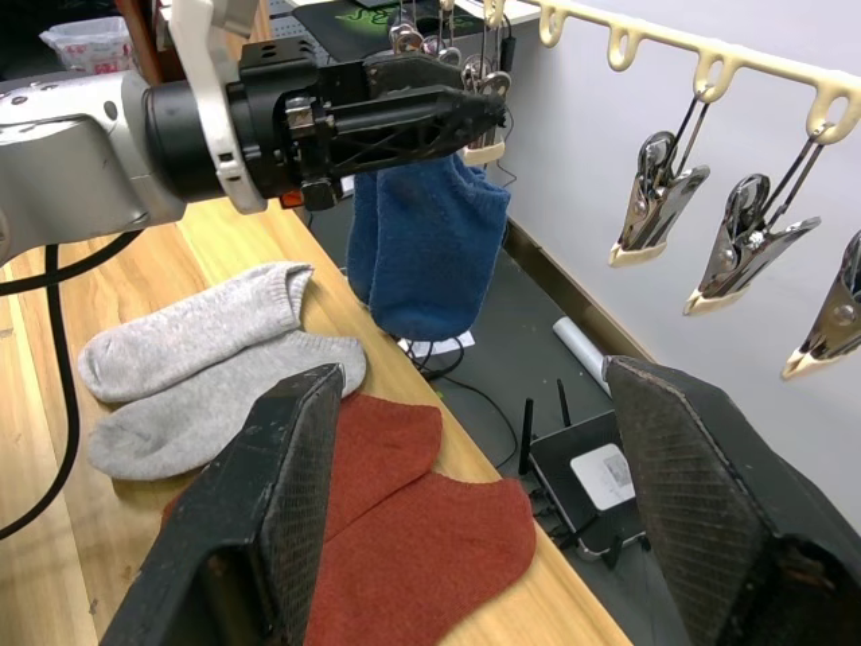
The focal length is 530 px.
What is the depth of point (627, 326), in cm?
114.3
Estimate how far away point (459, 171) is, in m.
0.313
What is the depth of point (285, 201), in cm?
22.9
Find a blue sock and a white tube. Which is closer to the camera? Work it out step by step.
Blue sock: at (440, 211), depth ≈ 32.1 cm
White tube: at (567, 330), depth ≈ 123.6 cm
Compare the depths: 32.1 < 123.6
Closer: blue sock
